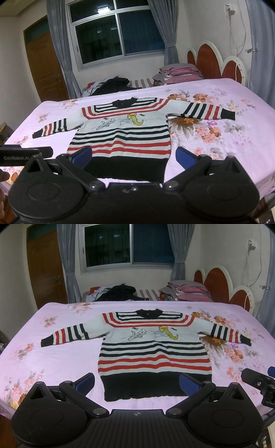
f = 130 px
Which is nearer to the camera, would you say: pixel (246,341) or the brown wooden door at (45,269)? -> Pixel (246,341).
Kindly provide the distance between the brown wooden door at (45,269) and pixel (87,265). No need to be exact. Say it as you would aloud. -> Eight hundred seventy-two millimetres.
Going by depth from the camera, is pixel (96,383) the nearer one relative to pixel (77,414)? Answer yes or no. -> No.
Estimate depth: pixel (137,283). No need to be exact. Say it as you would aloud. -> Two thousand fifty-four millimetres.
